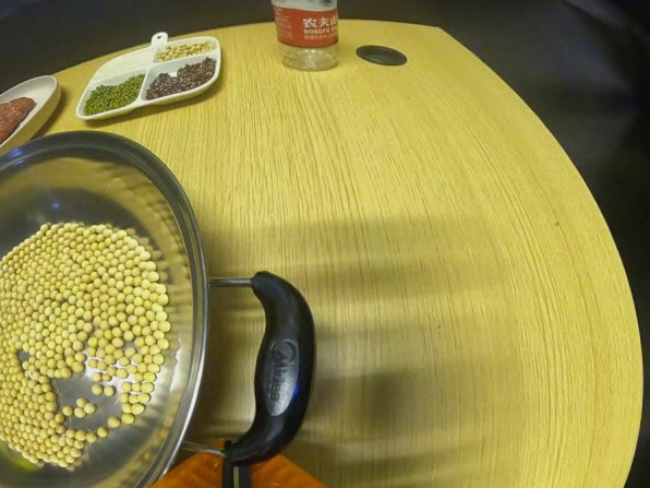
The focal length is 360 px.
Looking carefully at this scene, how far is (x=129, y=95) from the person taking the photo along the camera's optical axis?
0.978 feet

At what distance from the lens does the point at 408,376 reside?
181mm

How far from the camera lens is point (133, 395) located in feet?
0.51

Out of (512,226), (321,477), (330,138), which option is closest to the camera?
(321,477)

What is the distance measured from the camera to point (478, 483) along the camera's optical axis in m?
0.15

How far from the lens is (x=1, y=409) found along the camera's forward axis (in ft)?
0.43

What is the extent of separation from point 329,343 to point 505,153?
24.5 cm

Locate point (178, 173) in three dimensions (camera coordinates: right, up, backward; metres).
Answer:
(-0.111, 0.067, -0.254)

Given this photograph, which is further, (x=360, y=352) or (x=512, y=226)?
(x=512, y=226)

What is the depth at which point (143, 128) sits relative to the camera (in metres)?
0.28

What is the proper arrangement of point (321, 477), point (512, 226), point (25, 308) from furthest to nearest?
point (512, 226) → point (25, 308) → point (321, 477)

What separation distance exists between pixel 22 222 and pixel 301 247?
217mm

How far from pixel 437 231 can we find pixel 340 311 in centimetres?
9.3

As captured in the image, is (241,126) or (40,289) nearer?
(40,289)

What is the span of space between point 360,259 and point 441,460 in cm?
14.5

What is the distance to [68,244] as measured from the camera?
0.20 metres

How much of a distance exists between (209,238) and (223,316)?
62 millimetres

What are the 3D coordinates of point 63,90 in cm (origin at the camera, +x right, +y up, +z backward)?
(-33.3, 27.0, -34.5)

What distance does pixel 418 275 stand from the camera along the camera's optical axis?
213mm

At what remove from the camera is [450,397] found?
0.575 ft

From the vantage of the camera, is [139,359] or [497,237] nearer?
[139,359]

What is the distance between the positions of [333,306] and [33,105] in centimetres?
48.2

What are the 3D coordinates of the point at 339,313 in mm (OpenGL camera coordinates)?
(9, -45, -198)
